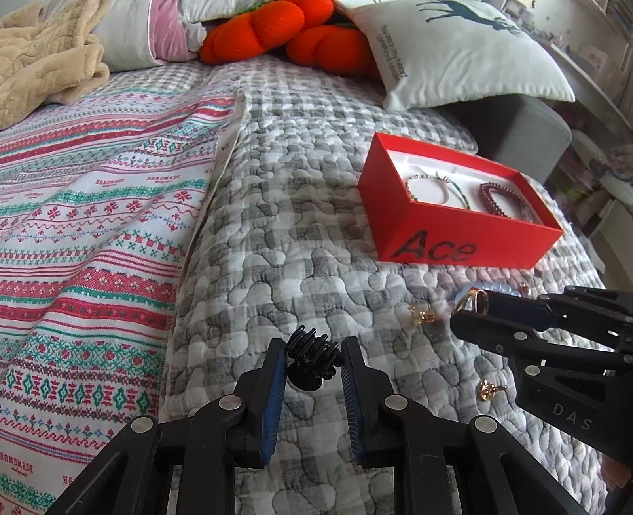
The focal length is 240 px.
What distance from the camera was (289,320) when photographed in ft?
0.556

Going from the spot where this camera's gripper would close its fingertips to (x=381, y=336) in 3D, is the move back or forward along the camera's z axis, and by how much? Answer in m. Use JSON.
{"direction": "forward", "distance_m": 0.039}

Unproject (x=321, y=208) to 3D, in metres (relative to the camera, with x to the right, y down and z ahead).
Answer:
(0.004, -0.047, 0.236)

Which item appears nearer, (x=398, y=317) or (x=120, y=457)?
(x=120, y=457)

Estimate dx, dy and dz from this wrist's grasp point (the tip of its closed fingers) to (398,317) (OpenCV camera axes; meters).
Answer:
(0.053, -0.002, 0.052)

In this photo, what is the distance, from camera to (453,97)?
0.416 metres

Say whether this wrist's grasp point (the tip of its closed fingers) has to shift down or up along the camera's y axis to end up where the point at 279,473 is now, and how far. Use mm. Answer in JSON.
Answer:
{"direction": "down", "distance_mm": 63}

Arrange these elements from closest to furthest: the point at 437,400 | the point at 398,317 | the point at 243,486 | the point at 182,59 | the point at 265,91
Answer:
the point at 243,486, the point at 437,400, the point at 398,317, the point at 265,91, the point at 182,59

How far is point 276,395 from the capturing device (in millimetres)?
87

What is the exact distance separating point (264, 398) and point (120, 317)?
182 mm

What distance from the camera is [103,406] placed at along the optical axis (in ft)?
0.477

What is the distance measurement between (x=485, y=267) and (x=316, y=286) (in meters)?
0.160

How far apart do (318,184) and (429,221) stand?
112mm

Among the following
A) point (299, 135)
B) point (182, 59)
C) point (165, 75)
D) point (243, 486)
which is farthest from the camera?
point (182, 59)

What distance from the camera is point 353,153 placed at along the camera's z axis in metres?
0.301

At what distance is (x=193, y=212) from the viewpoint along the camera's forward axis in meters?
0.259

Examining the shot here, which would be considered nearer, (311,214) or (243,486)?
(243,486)

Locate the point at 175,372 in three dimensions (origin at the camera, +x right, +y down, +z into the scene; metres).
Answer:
(-0.090, 0.067, 0.161)

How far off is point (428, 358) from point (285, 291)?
99mm

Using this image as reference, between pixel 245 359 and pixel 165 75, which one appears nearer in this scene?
pixel 245 359

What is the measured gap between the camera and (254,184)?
0.247 meters

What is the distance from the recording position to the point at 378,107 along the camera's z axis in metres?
0.460

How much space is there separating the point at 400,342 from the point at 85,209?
1.101ft

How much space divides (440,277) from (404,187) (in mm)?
80

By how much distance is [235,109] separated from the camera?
368 mm

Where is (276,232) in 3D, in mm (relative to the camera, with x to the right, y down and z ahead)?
(-30, -25, 212)

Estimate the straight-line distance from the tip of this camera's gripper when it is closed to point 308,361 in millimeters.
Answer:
18
